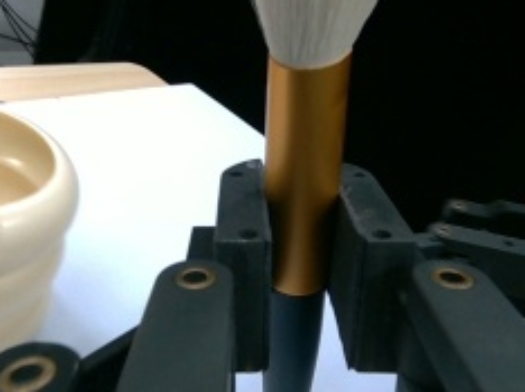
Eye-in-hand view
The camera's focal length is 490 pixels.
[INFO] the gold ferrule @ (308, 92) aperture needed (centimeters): 1.4
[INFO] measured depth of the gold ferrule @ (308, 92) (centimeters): 8.2
